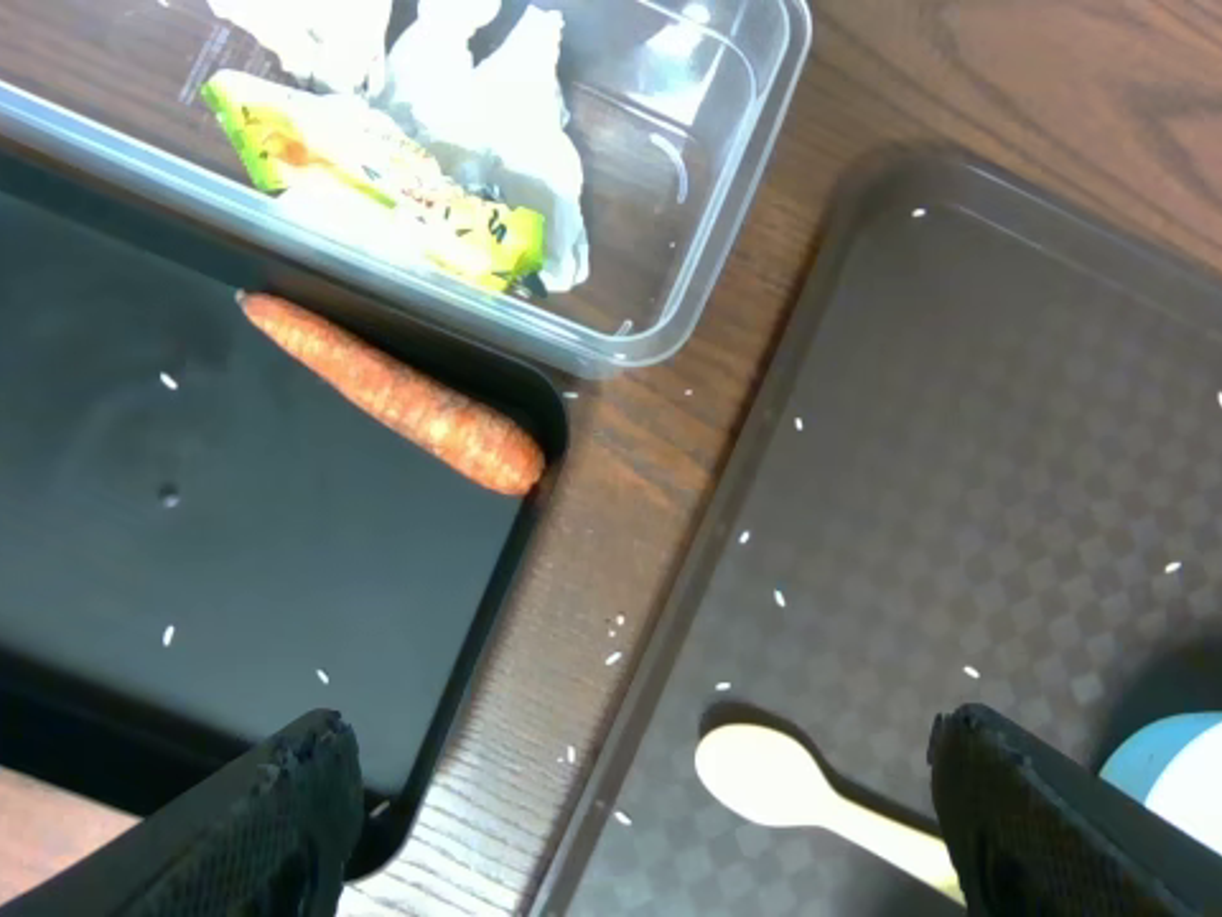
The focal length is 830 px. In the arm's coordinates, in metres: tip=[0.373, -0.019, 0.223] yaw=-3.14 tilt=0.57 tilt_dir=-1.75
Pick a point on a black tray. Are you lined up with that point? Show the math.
Black tray: at (105, 482)
Where the gripper would land: (565, 609)
Gap right in the image ~ -0.175 m
Gap up in the image ~ 0.045 m
Image right, in the arm's axes = (cos(yaw), sin(yaw)) = (cos(-3.14), sin(-3.14)) = (-1.000, -0.002)
Image up, in the arm's axes = (-sin(yaw), cos(yaw)) = (0.002, -1.000)
Move = gap right * image right + gap up * image up = -0.175 * (-1.000, -0.002) + 0.045 * (0.002, -1.000) = (0.175, -0.045) m
Target = tip + move = (0.373, -0.019) + (0.175, -0.045) = (0.548, -0.064) m
Distance to move = sqrt(0.175**2 + (-0.045)**2) = 0.181 m
Lined up (within 0.02 m)? 0.181 >= 0.02, so no
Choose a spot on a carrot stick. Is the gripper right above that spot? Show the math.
Carrot stick: at (456, 429)
Where the gripper would land: (565, 609)
Gap right in the image ~ -0.042 m
Gap up in the image ~ 0.065 m
Image right, in the arm's axes = (cos(yaw), sin(yaw)) = (cos(-3.14), sin(-3.14)) = (-1.000, -0.002)
Image up, in the arm's axes = (-sin(yaw), cos(yaw)) = (0.002, -1.000)
Move = gap right * image right + gap up * image up = -0.042 * (-1.000, -0.002) + 0.065 * (0.002, -1.000) = (0.042, -0.065) m
Target = tip + move = (0.373, -0.019) + (0.042, -0.065) = (0.415, -0.084) m
Distance to move = sqrt(0.042**2 + (-0.065)**2) = 0.077 m
Lined up (within 0.02 m)? 0.077 >= 0.02, so no
